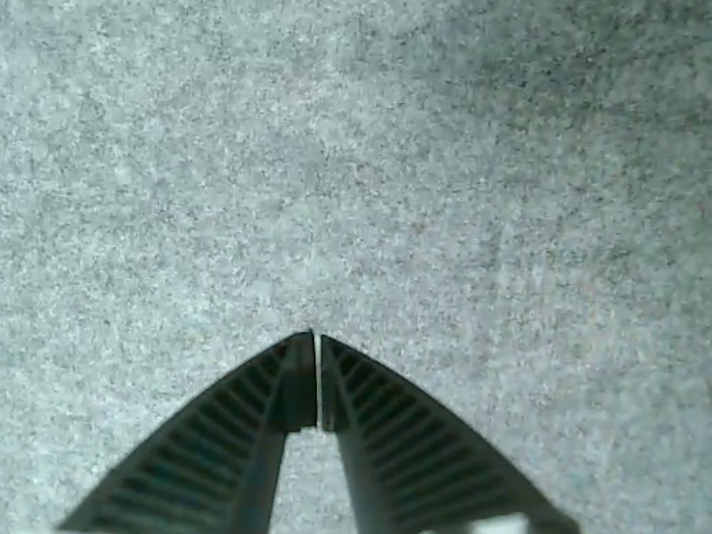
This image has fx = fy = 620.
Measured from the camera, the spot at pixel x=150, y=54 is 8.4 inches away.
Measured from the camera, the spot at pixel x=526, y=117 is 8.2 inches away.
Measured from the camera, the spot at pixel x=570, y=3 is 7.8 inches away.
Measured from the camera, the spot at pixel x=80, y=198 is 9.1 inches away.
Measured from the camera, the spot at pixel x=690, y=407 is 9.1 inches away.
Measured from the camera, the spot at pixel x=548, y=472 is 9.5 inches away.
